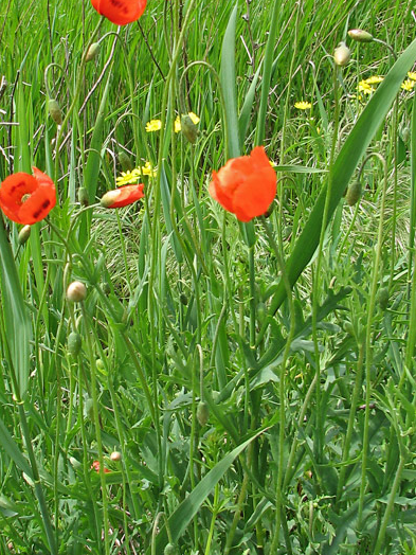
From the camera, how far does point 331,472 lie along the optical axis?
3.29 feet

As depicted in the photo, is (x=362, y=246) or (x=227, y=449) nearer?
(x=227, y=449)

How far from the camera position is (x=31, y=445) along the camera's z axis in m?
0.89

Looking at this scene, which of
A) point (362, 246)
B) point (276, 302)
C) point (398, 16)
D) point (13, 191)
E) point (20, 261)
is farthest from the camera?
point (398, 16)

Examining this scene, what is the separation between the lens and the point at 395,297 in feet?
4.24

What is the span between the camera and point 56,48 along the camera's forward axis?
2.22 m

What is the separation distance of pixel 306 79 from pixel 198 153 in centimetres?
137

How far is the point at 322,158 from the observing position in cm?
182

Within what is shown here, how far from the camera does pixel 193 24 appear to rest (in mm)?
2535

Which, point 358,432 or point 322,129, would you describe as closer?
point 358,432

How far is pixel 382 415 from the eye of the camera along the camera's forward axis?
1079 millimetres

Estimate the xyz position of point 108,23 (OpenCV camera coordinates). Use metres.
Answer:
(-0.31, -0.79, 2.42)

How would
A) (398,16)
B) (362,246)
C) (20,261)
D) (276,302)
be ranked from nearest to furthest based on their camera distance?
(276,302) → (20,261) → (362,246) → (398,16)

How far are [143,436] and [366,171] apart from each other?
42.8 inches

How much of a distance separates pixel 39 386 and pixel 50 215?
26 centimetres

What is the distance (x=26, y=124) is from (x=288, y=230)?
0.79 m

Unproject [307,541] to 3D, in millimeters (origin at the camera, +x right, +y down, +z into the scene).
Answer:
(129, 344, 1036)

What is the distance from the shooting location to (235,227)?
4.13ft

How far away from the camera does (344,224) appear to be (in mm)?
2211

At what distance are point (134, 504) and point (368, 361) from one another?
358 mm

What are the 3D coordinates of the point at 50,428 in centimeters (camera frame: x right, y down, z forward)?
(-22, 21, 106)

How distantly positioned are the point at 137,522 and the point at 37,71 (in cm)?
140

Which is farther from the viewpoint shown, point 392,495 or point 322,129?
point 322,129
